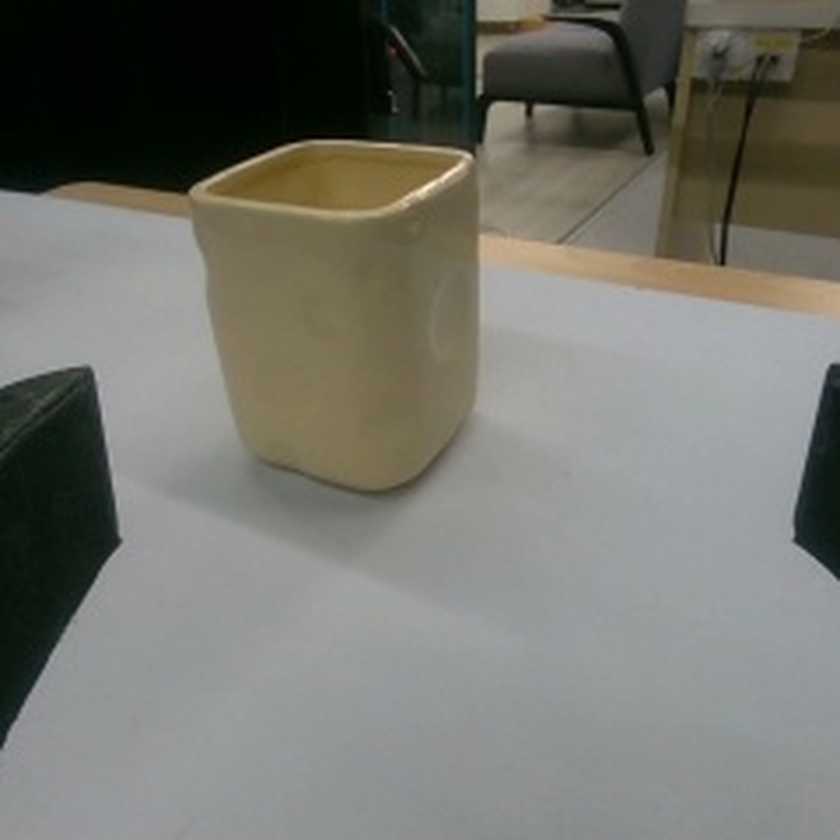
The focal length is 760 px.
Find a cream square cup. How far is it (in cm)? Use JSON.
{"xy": [337, 218], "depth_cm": 22.8}
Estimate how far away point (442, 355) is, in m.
0.277
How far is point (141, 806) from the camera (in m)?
0.191
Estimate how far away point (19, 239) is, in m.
0.569
